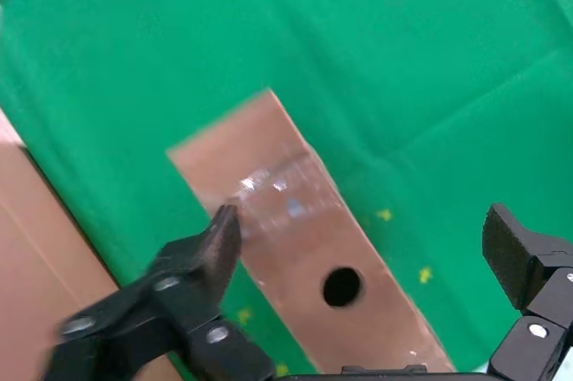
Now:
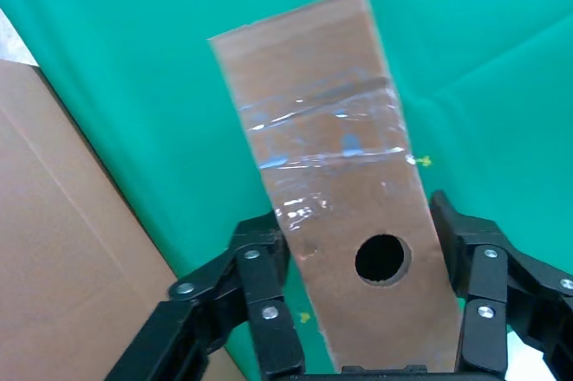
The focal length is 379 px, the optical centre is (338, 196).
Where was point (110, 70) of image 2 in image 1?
[94, 147]
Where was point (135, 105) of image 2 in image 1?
[117, 177]
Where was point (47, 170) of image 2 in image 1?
[32, 243]
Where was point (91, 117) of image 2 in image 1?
[74, 190]
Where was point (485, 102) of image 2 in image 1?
[433, 159]
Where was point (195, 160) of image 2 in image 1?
[173, 225]
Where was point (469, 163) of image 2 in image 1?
[424, 213]
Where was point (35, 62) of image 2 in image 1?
[24, 144]
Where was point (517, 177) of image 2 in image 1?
[467, 223]
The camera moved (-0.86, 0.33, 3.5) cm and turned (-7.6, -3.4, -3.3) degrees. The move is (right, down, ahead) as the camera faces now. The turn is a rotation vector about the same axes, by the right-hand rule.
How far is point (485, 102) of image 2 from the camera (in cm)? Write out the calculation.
Match in image 1: (433, 159)
Lens distortion: small
Corrected for the turn = (433, 159) rotated by (7.6, 3.4, 3.3) degrees = (463, 113)
Disparity in x = 463 - 485 = -22 px
Pixels from centre = 463 - 338 = 125 px
Depth = (focal length * move right - pixels from centre * move ahead) / disparity = (379 * (-0.86) - 125 * 3.5) / (-22) = (-325.94 - 437.5) / (-22) = -763.44 / (-22) = 34.7 cm
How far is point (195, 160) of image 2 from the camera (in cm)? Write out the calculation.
Match in image 1: (173, 225)
Lens distortion: small
Corrected for the turn = (173, 225) rotated by (7.6, 3.4, 3.3) degrees = (199, 166)
Disparity in y = 166 - 160 = 6 px, too small to triangulate
Estimated depth: about 35.2 cm
